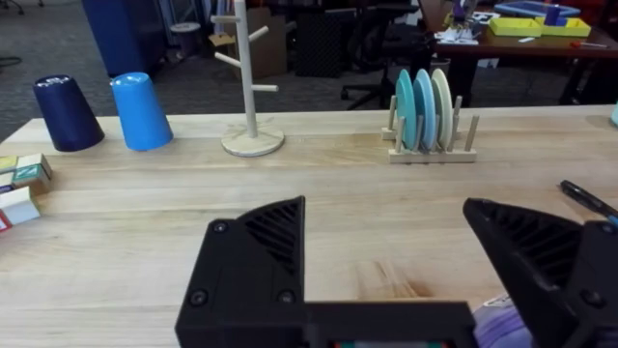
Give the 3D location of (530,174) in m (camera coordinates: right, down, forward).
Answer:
(0.315, -0.004, 0.494)

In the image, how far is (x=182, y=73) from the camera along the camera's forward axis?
3.352 meters

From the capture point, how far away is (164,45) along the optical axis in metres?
3.707

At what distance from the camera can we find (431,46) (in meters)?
1.367

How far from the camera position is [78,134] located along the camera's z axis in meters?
0.559

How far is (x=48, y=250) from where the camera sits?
15.51 inches

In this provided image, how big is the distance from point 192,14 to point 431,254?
172.27 inches

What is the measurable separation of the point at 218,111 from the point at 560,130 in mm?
2411

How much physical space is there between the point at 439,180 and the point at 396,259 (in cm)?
16.5

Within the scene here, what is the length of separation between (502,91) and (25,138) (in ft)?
10.215

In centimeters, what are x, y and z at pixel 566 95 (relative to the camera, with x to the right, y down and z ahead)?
(180.7, -57.1, 244.0)

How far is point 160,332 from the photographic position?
12.36 inches

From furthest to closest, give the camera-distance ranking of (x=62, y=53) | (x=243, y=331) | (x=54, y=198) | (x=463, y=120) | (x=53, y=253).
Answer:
(x=62, y=53) > (x=463, y=120) > (x=54, y=198) > (x=53, y=253) > (x=243, y=331)

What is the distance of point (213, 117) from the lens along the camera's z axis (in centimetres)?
65.3

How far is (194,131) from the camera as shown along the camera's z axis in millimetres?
609

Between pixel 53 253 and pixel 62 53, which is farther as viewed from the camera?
pixel 62 53

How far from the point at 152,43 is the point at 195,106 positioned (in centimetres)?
109.2

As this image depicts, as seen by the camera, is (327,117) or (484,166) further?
(327,117)

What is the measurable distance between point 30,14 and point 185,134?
6796 mm

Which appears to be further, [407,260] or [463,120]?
[463,120]

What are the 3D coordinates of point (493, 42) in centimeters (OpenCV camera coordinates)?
(72.3, -52.1, 135.3)

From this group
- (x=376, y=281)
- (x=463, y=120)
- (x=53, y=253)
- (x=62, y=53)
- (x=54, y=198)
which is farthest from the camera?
(x=62, y=53)

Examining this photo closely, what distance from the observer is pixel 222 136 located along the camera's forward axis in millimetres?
594
